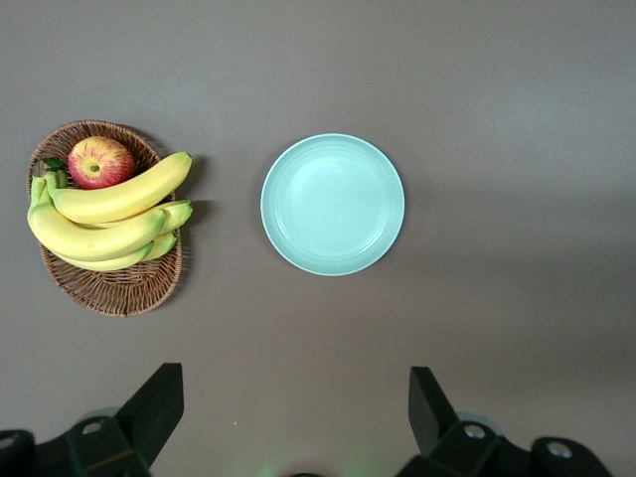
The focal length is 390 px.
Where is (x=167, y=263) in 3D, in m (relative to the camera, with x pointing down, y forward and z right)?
(0.031, 0.568, -0.227)

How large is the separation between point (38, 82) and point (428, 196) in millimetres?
567

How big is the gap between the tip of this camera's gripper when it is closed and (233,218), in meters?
0.432

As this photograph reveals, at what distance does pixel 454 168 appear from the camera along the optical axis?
542 millimetres

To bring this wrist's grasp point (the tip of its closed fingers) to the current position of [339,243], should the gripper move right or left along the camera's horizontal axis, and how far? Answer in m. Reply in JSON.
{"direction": "right", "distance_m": 0.037}

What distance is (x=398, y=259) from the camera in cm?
57.6

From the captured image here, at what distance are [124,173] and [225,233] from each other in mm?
155

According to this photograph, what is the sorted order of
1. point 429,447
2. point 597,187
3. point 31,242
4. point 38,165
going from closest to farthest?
point 429,447 → point 38,165 → point 597,187 → point 31,242

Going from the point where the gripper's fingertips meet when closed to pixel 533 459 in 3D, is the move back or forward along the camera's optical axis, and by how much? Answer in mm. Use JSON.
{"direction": "back", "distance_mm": 67}

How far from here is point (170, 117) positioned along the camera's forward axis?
0.534 metres

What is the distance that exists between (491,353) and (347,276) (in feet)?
0.865

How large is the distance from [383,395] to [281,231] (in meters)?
0.321

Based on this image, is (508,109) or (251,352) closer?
(508,109)

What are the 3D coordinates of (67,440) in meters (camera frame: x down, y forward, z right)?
(0.052, 0.099, -0.066)

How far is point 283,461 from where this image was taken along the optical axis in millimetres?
673

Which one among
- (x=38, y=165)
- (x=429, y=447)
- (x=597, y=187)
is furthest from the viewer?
(x=597, y=187)

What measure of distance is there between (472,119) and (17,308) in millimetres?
751

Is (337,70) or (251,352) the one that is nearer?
(337,70)

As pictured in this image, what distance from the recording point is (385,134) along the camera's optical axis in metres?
0.534

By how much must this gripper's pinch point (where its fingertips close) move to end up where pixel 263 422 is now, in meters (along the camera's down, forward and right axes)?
(0.245, 0.489, -0.087)

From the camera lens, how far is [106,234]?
0.473 meters

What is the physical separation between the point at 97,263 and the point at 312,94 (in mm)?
359

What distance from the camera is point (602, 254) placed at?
0.567 metres

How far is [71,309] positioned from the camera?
0.610 meters

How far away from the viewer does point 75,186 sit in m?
0.503

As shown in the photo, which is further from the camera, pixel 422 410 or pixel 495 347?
pixel 495 347

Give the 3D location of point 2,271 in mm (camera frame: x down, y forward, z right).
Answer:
(45, 597, -498)
